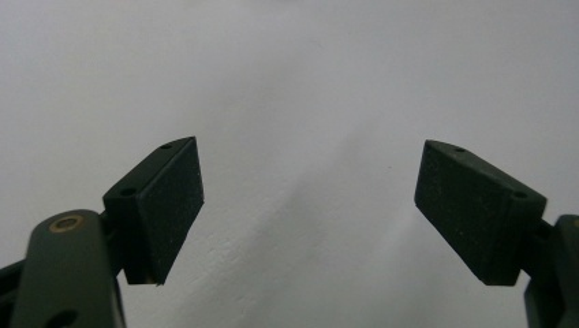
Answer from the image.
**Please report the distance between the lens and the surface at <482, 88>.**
162 millimeters

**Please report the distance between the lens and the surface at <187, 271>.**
146 millimeters

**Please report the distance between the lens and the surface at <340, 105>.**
168 millimeters

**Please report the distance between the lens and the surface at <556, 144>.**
148 millimeters

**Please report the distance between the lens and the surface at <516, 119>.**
154 millimeters

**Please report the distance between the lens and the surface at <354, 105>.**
167 millimeters

